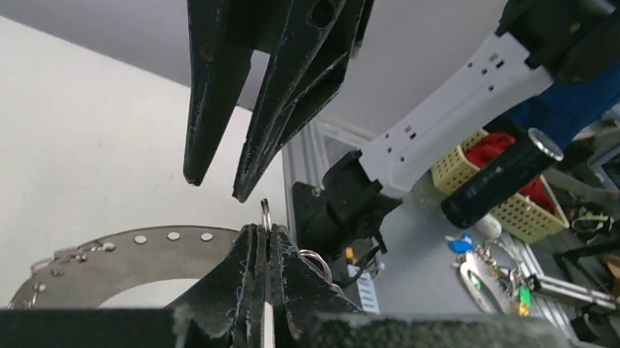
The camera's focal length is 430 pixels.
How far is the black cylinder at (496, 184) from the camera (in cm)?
71.3
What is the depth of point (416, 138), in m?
0.46
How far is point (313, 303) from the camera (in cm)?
8.1
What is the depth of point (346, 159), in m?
0.53
